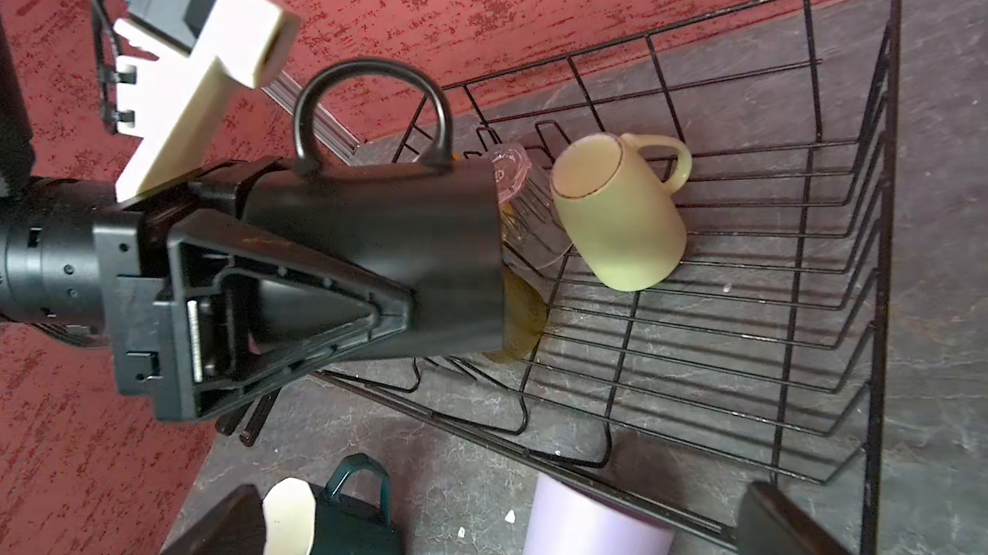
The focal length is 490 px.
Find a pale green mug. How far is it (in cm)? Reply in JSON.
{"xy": [622, 212], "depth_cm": 33.7}
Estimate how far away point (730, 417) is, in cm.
33.5
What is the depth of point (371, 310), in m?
0.174
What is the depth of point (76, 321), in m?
0.186
